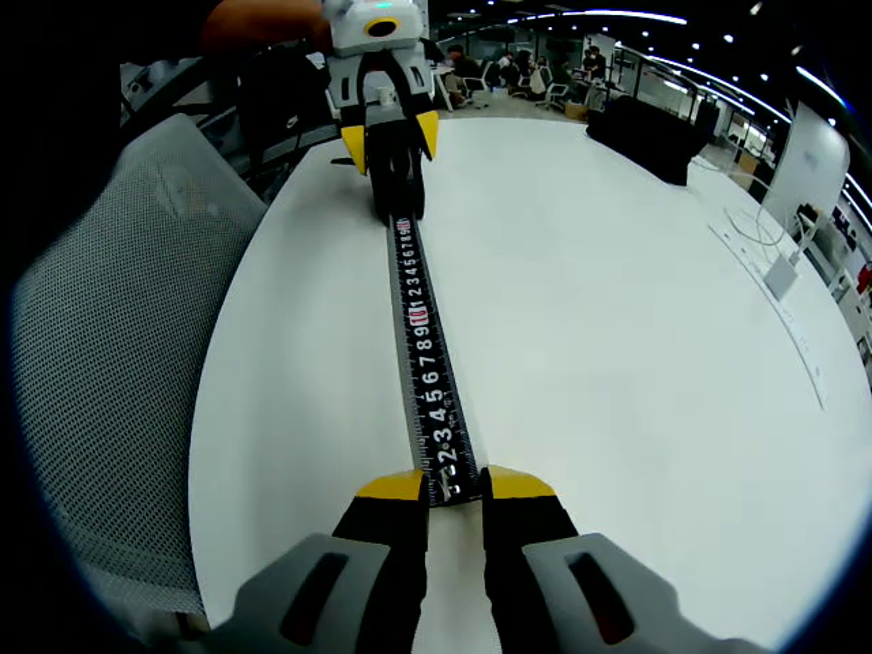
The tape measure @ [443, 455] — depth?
12.2 cm

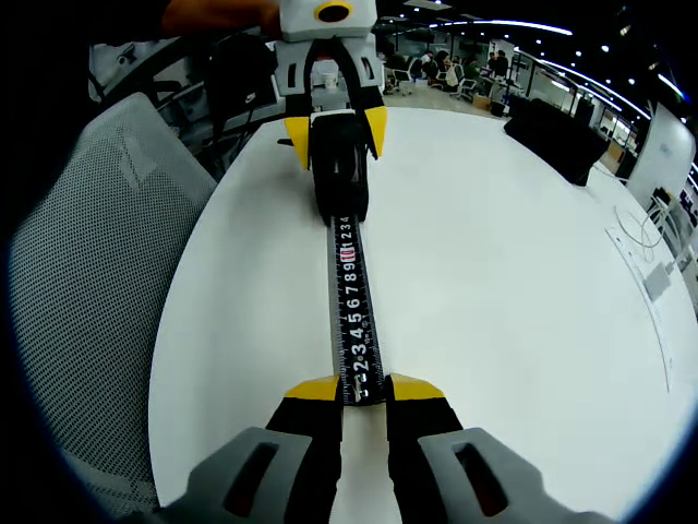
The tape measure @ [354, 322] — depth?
13.7 cm

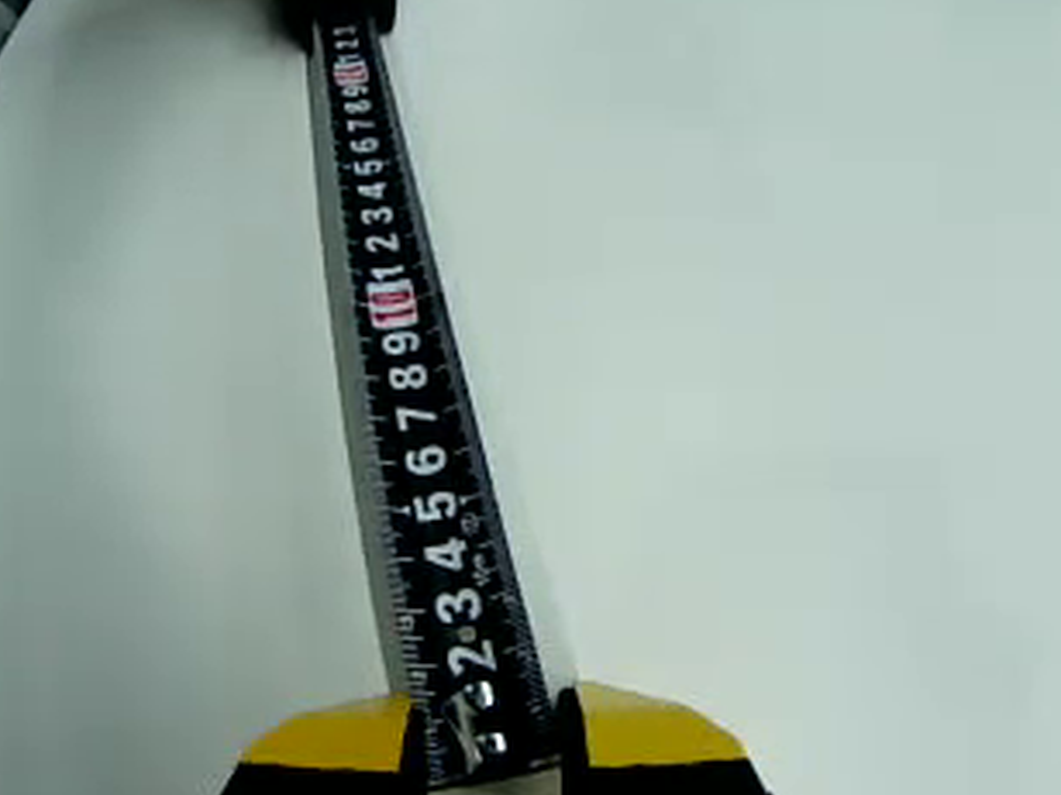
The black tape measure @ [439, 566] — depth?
13.3 cm

